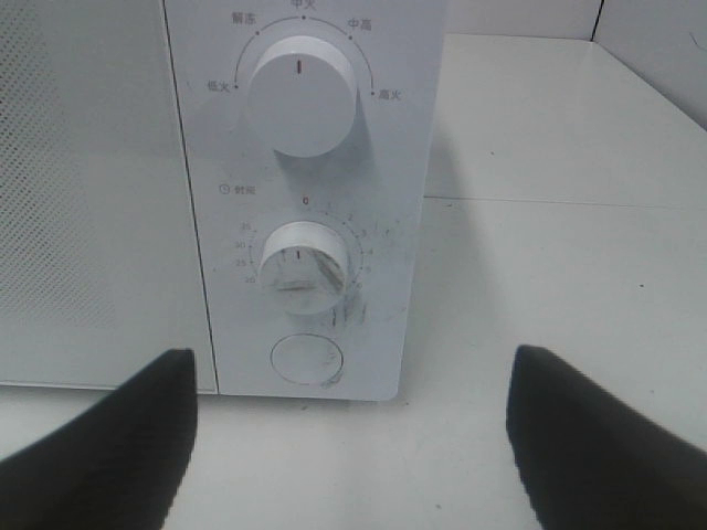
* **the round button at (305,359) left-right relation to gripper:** left
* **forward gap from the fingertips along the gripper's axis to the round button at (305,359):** 13.4 cm
